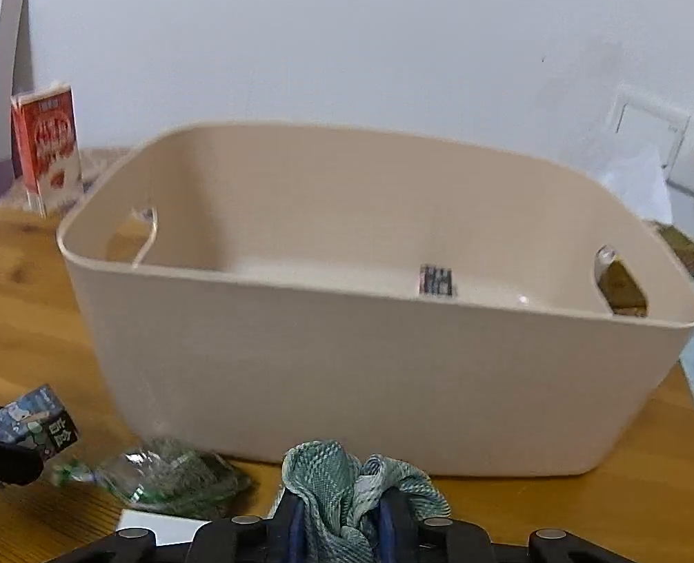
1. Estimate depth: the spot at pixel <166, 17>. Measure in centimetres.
55.7 cm
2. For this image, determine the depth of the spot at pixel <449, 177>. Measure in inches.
13.8 in
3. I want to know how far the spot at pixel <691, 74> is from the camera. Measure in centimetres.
43.6 cm
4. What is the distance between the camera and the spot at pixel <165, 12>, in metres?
0.554 m
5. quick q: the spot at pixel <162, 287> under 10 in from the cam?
yep
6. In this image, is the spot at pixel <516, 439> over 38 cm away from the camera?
nope
